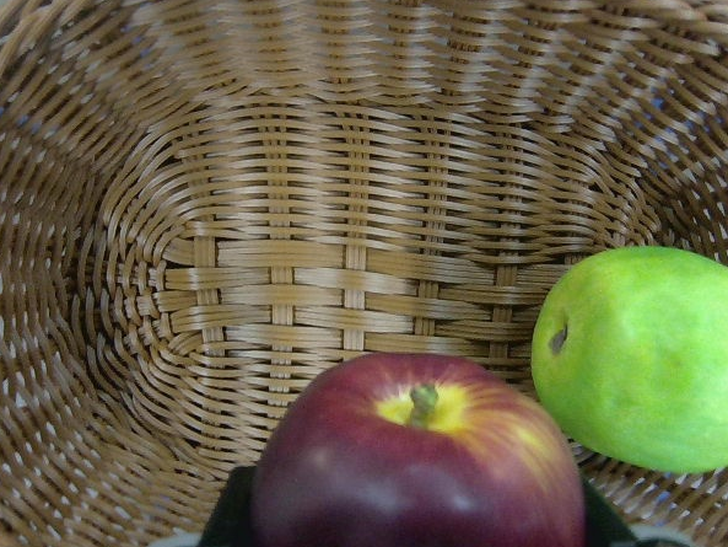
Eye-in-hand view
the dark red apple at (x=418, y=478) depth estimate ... 12.8 centimetres
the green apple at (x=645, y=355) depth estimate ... 18.0 centimetres
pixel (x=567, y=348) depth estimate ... 20.0 centimetres
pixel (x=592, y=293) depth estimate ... 19.7 centimetres
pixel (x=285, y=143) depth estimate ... 23.9 centimetres
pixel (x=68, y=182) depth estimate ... 21.9 centimetres
